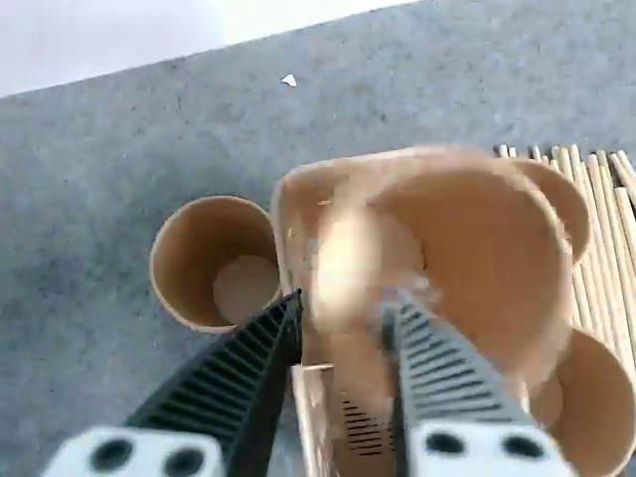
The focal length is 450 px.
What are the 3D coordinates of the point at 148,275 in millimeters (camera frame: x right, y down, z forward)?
(-117, 26, 313)

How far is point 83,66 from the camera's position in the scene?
0.35 meters

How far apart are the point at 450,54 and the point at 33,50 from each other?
1.020 ft

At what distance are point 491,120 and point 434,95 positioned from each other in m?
0.05

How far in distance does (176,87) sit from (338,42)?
132 mm

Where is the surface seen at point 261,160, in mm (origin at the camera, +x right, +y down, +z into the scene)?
(-41, -57, 332)

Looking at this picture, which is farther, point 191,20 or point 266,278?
point 191,20

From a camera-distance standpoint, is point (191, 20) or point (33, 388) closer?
point (33, 388)

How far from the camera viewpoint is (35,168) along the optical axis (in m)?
0.34

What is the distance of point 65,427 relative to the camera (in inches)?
11.40

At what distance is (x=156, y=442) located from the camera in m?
0.07

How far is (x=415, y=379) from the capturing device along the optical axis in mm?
92

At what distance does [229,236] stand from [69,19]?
19.3 cm

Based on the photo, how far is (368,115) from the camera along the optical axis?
33.8 cm

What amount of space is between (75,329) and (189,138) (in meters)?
0.16

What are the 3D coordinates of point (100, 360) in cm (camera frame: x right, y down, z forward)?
(-14.4, 8.1, 30.0)

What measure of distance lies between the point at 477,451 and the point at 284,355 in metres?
0.06

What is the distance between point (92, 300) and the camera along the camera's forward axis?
310mm

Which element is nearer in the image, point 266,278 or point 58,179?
point 266,278

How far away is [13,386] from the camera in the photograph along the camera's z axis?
0.977 ft

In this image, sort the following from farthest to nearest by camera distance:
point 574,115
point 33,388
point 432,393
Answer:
point 574,115 → point 33,388 → point 432,393

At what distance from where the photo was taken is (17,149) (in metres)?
0.34

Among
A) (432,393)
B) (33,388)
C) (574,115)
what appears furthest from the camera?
(574,115)
